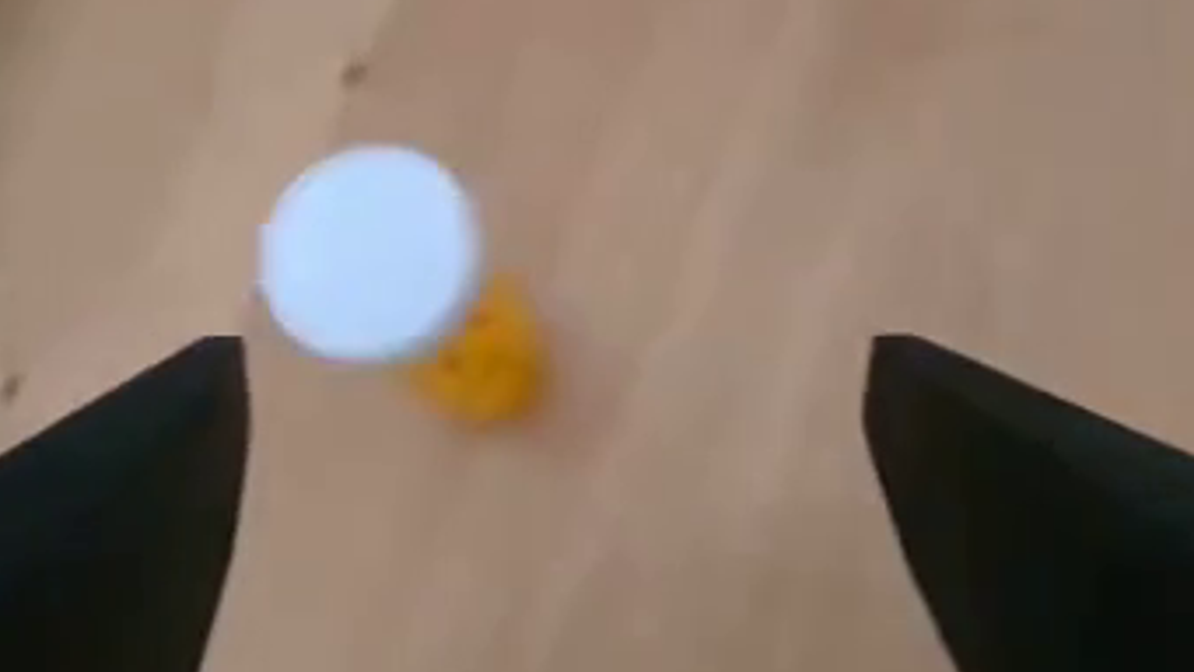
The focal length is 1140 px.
> is the white cap thinner than 0.012 m across
Write 1 for yes and 0 for no.
0
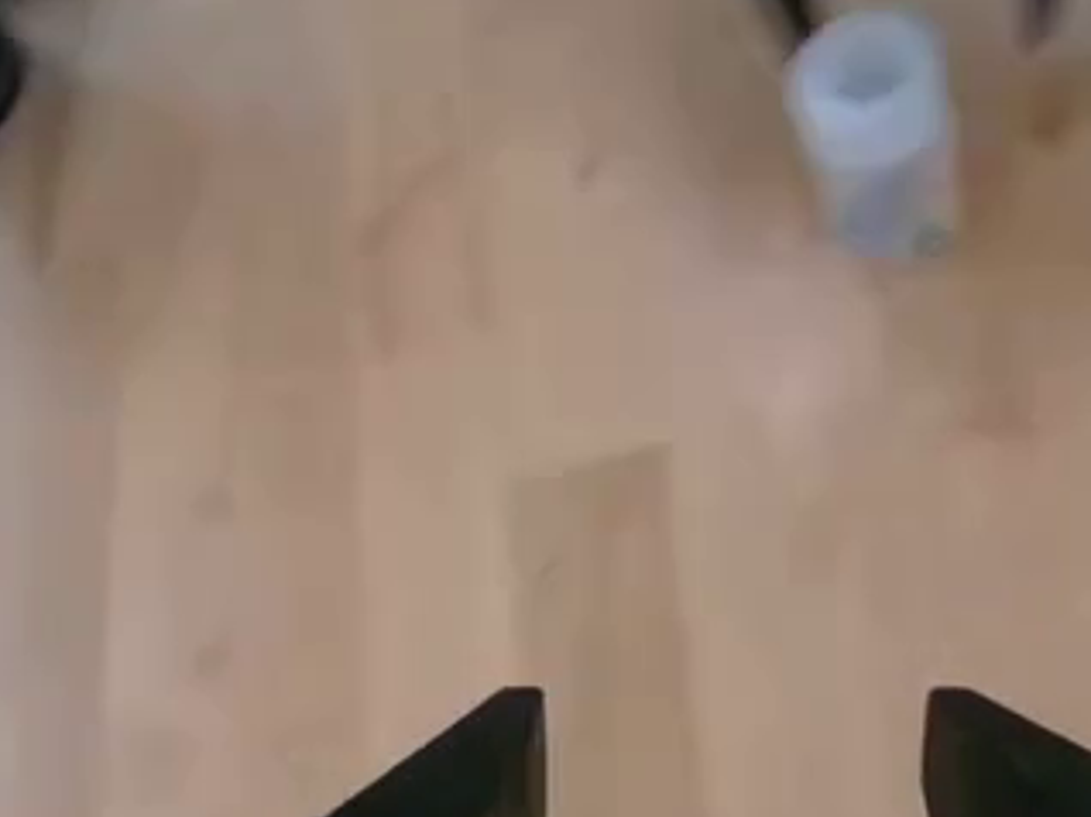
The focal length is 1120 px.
> is the bottle thinner than 0.021 m across
Write 1 for yes and 0 for no.
0
